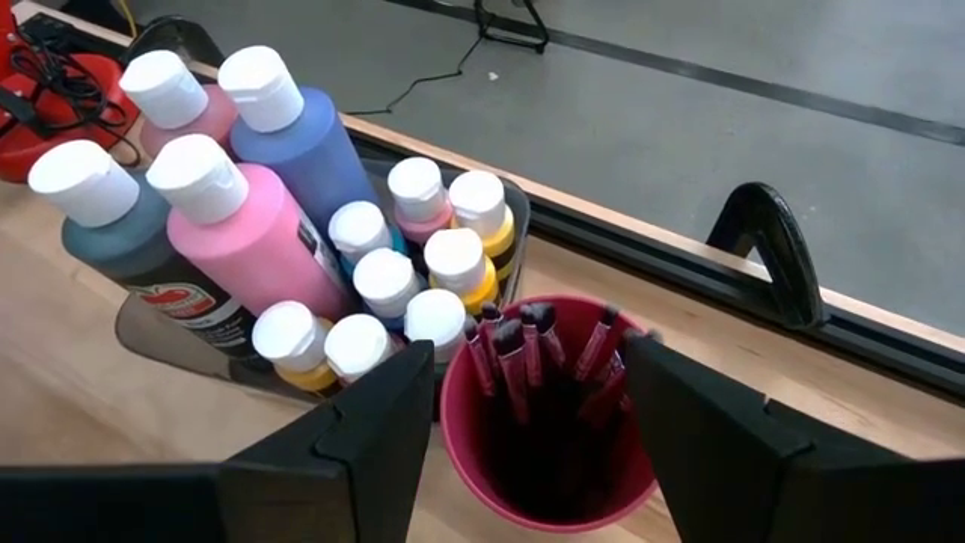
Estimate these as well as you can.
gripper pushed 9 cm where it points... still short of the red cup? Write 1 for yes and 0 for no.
0
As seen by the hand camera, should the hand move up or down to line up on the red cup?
Down.
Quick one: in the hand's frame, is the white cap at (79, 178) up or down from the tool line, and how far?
Up 2.4 cm.
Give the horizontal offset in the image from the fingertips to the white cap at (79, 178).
Left 16.8 cm.
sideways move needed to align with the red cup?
Left 1.5 cm.
